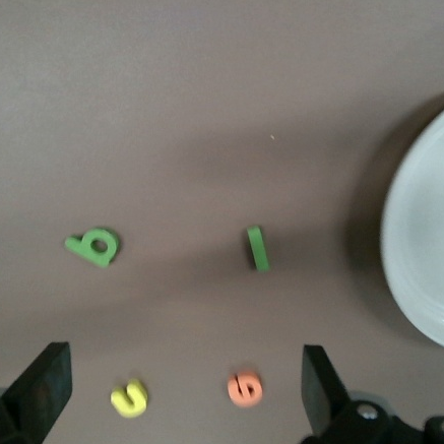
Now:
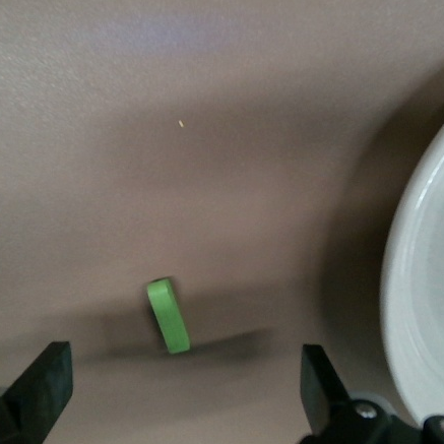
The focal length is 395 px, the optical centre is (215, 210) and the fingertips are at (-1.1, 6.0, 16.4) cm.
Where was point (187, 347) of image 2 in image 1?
[268, 269]
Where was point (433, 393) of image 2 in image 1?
[417, 303]
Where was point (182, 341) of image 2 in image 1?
[266, 264]
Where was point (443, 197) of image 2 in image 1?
[416, 183]
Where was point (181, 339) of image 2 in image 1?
[265, 263]
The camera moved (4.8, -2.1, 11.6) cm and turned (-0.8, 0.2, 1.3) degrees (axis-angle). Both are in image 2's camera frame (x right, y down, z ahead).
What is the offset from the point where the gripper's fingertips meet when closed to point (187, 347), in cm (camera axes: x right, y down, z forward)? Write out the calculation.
In image 1: (268, 269)
Lens distortion: small
With the camera's turn undone = (268, 269) rotated by (0.8, -0.2, -1.3) degrees = (268, 262)
Parallax in y = 262 − 347 = -85 px
Pixels from centre = 262 − 210 = 52 px
Depth = (focal length × move down − pixels from centre × move ahead) / parallax = (395 × (-2.1) − 52 × 11.6) / (-85) = (-829.5 − 603.2) / (-85) = -1432.7 / (-85) = 16.9 cm
Right of the camera = (x − centre x) × depth / focal length = (187 − 215) × 16.9 / 395 = -1.2 cm
Down from the camera = (y − centre y) × depth / focal length = (347 − 210) × 16.9 / 395 = 5.9 cm
Offset = (right, down, depth) − fingertips = (-1.2, 5.9, 16.9) − (-1.1, 6.0, 16.4) = (-0.1, -0.1, 0.5) cm
Between the fingers? yes
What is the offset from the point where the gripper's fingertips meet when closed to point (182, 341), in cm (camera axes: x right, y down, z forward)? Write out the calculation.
In image 1: (266, 264)
Lens distortion: small
With the camera's turn undone = (266, 264) rotated by (0.8, -0.2, -1.3) degrees = (266, 257)
Parallax in x = 266 − 182 = 84 px
Pixels from centre = 266 − 215 = 51 px
Depth = (focal length × move right − pixels from centre × move ahead) / parallax = (395 × 4.8 − 51 × 11.6) / 84 = (1896 − 591.6) / 84 = 1304.4 / 84 = 15.5 cm
Right of the camera = (x − centre x) × depth / focal length = (182 − 215) × 15.5 / 395 = -1.3 cm
Down from the camera = (y − centre y) × depth / focal length = (341 − 210) × 15.5 / 395 = 5.1 cm
Offset = (right, down, depth) − fingertips = (-1.3, 5.1, 15.5) − (-1.1, 6.0, 16.4) = (-0.2, -0.9, -0.9) cm
Between the fingers? yes
